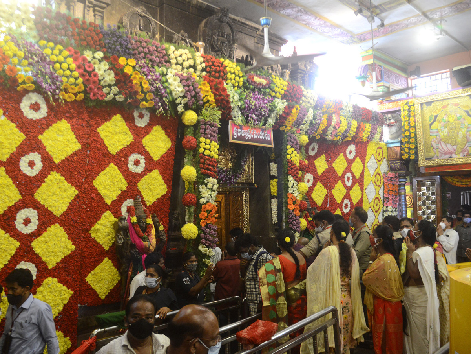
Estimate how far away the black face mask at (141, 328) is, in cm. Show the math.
Edge pixels: (132, 334), (153, 324)
Physical span ≈ 16.6 cm
Span in the image = √((153 - 132)² + (334 - 324)²) = 23 px
Focal length ≈ 350 px
Distance from the camera = focal length · physical span / span in the image = 350 · 16.6 / 23 = 252.6 cm
